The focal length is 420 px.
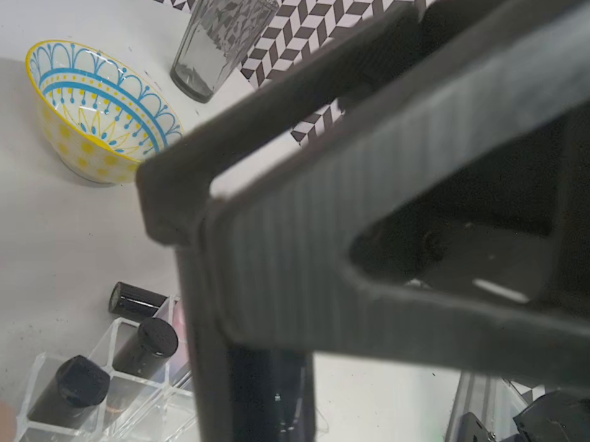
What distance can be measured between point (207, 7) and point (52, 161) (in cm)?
27.5

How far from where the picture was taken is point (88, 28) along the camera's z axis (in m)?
0.490

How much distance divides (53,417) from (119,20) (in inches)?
21.51

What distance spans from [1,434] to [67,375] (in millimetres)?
29

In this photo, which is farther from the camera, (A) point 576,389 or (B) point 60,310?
(B) point 60,310

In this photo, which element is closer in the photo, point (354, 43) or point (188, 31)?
point (354, 43)

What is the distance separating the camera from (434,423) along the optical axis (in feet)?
1.497

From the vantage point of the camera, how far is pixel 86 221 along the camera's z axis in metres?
0.298

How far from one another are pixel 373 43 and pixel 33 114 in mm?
324

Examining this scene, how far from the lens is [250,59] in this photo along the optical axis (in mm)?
786

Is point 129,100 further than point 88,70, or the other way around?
point 129,100

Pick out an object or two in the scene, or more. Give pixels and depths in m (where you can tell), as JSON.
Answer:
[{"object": "black lipstick", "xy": [255, 408]}, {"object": "patterned bowl", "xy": [98, 113], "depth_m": 0.357}]

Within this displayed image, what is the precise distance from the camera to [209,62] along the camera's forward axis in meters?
0.534

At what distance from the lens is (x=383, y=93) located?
0.056 meters

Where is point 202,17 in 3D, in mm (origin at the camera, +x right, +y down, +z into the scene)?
(-108, -218, 503)

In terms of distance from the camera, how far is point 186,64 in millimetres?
531

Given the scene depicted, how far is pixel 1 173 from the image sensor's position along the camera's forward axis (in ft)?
0.892

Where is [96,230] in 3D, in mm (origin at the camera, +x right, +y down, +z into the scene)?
(-148, 8, 299)
